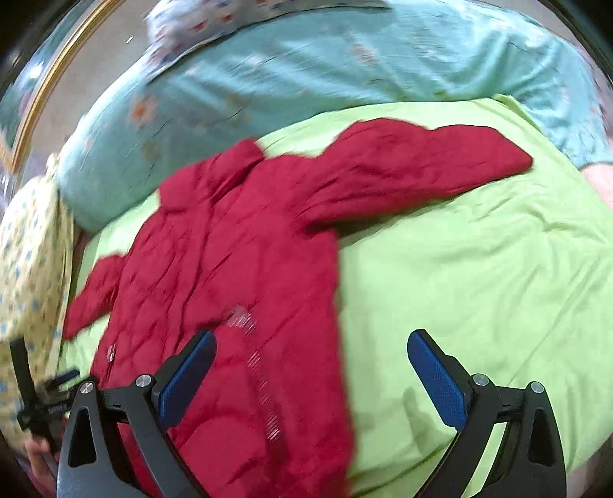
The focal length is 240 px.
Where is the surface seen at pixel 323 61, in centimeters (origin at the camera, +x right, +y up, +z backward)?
(2.9, 44.7, -38.2)

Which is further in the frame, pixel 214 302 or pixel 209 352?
pixel 214 302

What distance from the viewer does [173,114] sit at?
409 millimetres

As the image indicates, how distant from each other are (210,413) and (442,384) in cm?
21.8

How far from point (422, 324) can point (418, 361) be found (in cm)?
14.0

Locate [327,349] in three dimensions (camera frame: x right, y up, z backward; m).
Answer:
(0.015, -0.077, -0.198)

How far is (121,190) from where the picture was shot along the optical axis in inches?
20.34

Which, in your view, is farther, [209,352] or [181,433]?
[181,433]

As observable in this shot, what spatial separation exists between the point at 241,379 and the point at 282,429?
6.7 centimetres

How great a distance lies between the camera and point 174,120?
1.383 feet

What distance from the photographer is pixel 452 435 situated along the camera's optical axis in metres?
0.139

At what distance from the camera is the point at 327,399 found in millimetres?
172

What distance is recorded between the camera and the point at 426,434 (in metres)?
0.151

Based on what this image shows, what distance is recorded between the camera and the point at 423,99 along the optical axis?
0.429 metres

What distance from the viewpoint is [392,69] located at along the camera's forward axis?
0.395 metres

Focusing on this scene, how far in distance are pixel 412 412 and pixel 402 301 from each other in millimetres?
120

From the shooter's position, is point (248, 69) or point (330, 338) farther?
point (248, 69)

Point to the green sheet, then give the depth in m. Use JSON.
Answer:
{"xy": [479, 267], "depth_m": 0.222}
